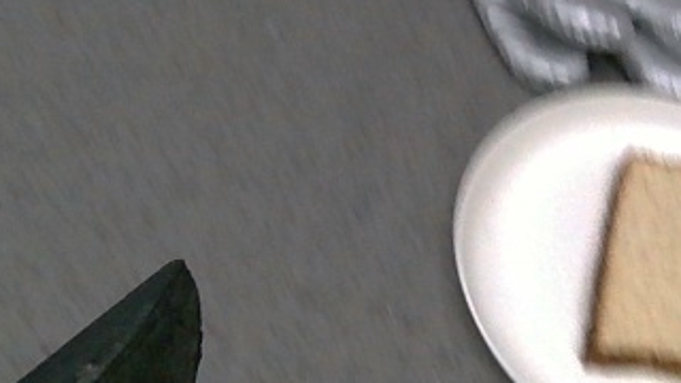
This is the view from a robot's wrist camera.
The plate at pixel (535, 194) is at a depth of 405 millimetres.
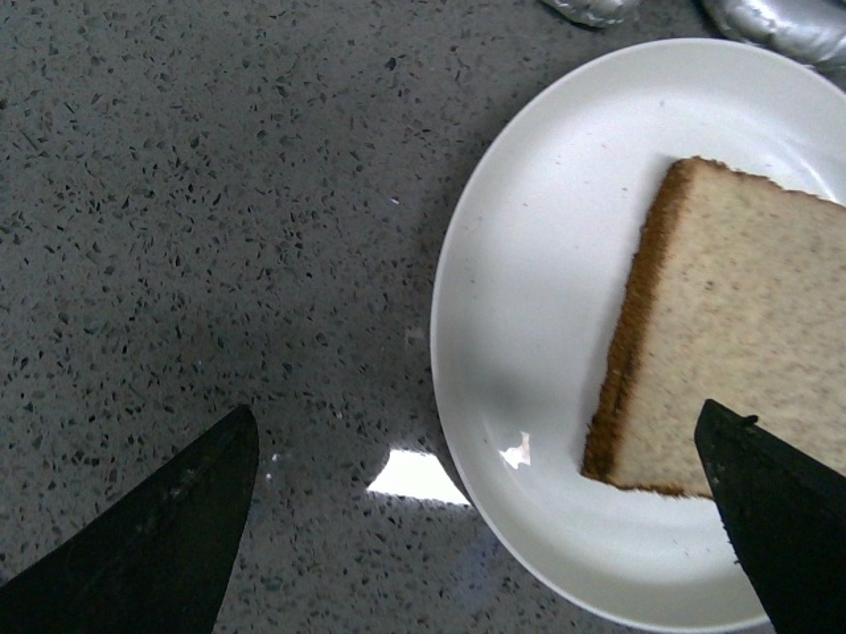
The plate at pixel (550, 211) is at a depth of 171 millimetres.
